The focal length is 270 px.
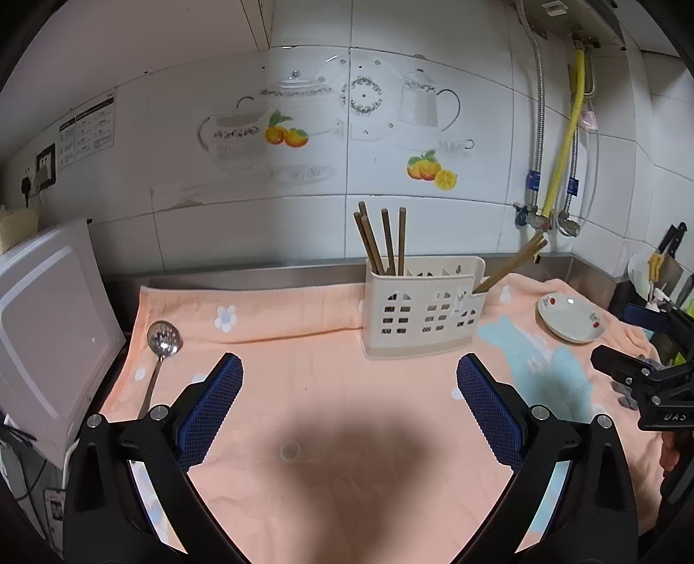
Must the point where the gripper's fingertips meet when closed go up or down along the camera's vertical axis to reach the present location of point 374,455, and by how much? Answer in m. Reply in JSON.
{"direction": "down", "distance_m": 0.161}

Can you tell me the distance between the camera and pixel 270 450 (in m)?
0.249

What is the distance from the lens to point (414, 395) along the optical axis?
33.3 cm

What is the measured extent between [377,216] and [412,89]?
229 mm

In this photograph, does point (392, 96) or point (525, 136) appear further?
point (525, 136)

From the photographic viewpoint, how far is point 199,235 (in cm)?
38.9

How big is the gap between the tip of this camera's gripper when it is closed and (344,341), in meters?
0.309

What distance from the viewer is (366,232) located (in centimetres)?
28.7

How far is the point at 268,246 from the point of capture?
16.61 inches

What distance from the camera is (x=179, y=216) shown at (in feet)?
1.199

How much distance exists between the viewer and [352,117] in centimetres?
35.4

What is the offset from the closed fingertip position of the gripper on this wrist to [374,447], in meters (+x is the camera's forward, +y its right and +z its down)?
(0.130, 0.028, 0.155)

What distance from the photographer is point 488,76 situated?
341 millimetres

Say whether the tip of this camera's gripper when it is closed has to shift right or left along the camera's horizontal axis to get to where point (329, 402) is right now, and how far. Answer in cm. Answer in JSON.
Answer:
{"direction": "left", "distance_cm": 2.5}

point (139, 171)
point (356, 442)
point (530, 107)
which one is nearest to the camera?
point (356, 442)

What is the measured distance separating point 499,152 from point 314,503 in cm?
61.2

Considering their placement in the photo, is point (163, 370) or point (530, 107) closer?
point (163, 370)

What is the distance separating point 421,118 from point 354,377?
41.8 centimetres

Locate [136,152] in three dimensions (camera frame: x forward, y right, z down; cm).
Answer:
(29.5, -34.8, -21.0)

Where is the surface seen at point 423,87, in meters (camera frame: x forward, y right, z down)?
(0.344, 0.122, -0.317)

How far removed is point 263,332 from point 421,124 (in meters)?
0.431

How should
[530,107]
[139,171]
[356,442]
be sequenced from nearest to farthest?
[356,442], [139,171], [530,107]

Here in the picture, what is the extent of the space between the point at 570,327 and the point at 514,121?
45.2 centimetres

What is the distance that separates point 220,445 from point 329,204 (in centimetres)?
37.6

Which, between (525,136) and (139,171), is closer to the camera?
(139,171)

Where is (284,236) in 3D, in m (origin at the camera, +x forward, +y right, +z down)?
(0.421, -0.105, -0.071)

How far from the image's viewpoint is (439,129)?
15.06 inches
